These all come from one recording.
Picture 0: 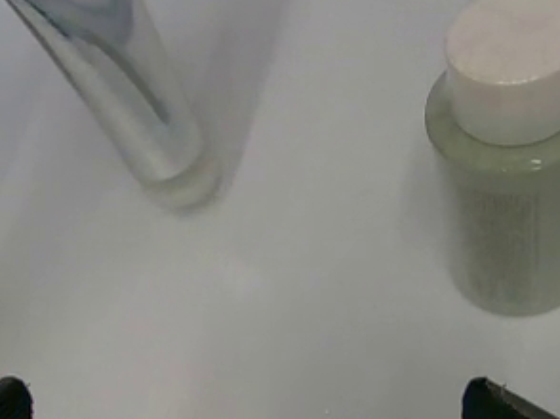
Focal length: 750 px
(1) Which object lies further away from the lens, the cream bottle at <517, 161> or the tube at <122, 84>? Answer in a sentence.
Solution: The tube is deeper.
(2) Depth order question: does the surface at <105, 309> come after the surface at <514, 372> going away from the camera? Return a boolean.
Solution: True
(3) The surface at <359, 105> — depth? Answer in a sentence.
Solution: That's 18.7 in.
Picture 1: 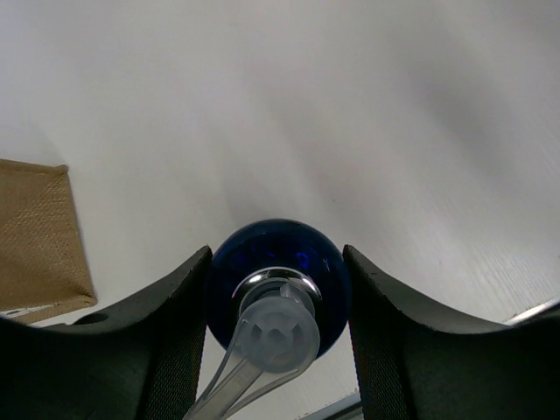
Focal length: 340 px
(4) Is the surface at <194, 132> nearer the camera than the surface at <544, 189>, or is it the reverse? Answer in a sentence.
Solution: The surface at <544, 189> is closer.
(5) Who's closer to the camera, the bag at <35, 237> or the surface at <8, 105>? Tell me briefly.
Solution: The bag at <35, 237>, it seems.
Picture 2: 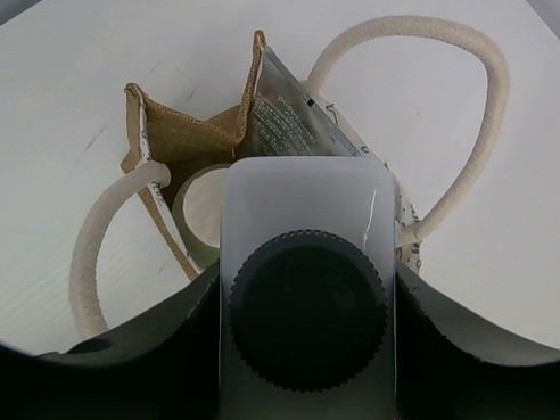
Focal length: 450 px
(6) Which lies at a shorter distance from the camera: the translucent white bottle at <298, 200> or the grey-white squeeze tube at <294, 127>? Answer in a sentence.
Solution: The translucent white bottle sits closer.
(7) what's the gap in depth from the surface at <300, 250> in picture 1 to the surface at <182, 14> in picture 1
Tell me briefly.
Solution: 8.4 in more distance.
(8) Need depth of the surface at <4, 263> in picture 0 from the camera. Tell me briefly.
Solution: Close to 19.2 in.
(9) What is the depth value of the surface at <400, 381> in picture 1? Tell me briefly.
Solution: 3.0 in or so.
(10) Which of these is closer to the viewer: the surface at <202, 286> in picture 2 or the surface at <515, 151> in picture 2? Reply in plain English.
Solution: The surface at <202, 286> in picture 2, by the look of it.
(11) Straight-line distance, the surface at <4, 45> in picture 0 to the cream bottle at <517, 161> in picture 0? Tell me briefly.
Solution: Looks like 19.0 in.
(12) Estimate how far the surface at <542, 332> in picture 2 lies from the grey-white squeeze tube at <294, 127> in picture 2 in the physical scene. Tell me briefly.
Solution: About 14.9 in.
